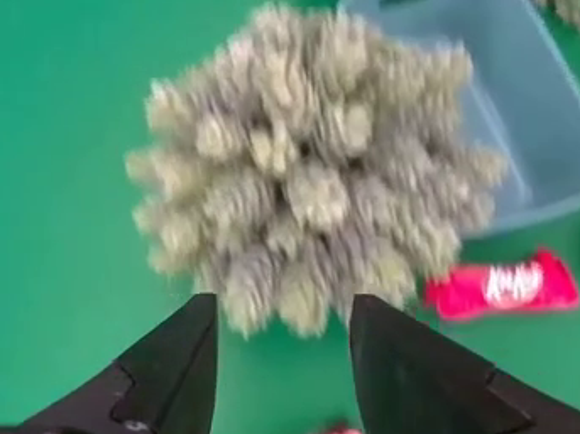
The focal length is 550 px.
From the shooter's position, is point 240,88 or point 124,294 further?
point 124,294

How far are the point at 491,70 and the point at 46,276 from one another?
29.7 centimetres

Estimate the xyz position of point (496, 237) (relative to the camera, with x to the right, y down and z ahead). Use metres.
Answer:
(0.117, 0.012, 0.333)

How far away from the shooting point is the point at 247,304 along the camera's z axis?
0.668 feet

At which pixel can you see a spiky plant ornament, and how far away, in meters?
(315, 168), 0.198 meters

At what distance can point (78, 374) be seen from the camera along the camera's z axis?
0.292 meters

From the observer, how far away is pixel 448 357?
0.264 ft

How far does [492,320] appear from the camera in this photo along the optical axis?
0.317 m

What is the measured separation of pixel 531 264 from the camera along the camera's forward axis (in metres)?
0.311

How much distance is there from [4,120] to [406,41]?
0.880 feet

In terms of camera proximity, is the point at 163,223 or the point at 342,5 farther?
the point at 342,5

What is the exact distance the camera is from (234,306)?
0.207 metres

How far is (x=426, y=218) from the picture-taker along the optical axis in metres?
0.214

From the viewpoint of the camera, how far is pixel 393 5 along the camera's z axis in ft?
1.120

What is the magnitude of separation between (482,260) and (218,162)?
7.40 inches

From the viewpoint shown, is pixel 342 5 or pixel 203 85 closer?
pixel 203 85

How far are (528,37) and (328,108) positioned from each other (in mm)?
176

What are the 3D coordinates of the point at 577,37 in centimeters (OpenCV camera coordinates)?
(18.5, -11.7, 38.3)
